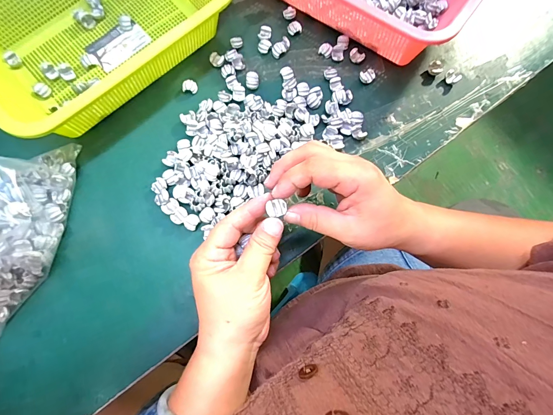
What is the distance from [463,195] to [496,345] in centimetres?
110.1

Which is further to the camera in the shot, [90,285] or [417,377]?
[90,285]

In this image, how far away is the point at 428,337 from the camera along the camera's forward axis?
169mm

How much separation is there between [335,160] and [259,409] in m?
0.169

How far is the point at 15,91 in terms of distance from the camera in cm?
32.6

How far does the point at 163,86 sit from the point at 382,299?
335mm

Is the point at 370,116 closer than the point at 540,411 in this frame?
No

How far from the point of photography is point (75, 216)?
0.315 metres

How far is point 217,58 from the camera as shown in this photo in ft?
1.169

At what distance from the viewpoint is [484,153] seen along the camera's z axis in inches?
44.00

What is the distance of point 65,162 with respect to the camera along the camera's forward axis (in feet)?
1.066

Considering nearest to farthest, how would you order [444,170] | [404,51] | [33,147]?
[404,51]
[33,147]
[444,170]

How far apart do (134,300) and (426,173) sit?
3.514ft

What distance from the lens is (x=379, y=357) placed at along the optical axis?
17.4 cm

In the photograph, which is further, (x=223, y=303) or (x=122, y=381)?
(x=122, y=381)

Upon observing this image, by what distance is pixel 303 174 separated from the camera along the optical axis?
0.219 metres

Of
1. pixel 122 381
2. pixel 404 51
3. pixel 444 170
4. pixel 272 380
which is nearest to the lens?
pixel 272 380

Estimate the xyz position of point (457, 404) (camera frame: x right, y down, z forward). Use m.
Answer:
(0.086, 0.094, 0.141)

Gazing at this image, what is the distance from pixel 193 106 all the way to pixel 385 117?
223 mm

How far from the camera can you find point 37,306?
0.295m

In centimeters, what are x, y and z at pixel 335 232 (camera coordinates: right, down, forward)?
(4.6, 1.9, 22.9)

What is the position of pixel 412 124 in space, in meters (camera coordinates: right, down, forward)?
(0.157, -0.096, 0.342)

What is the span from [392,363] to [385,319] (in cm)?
2.9
